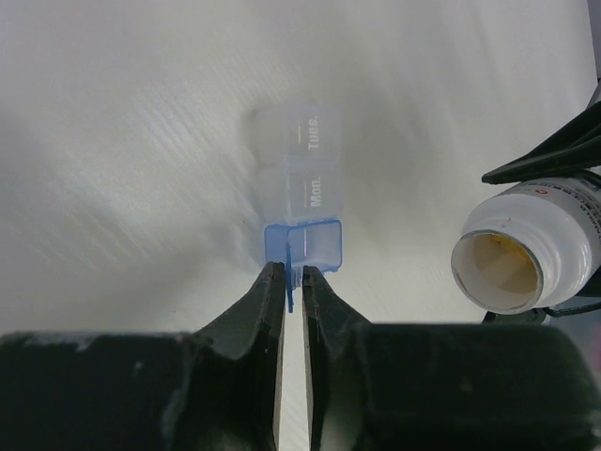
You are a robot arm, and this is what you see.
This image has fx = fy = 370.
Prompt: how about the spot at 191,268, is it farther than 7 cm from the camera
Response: Yep

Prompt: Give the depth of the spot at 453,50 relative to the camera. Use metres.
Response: 0.295 m

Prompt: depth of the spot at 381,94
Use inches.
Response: 9.6 in

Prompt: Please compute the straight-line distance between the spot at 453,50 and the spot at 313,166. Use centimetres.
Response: 19.8 cm

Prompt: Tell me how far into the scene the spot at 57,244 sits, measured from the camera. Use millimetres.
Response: 137 mm

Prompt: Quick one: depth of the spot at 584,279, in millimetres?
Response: 143 mm

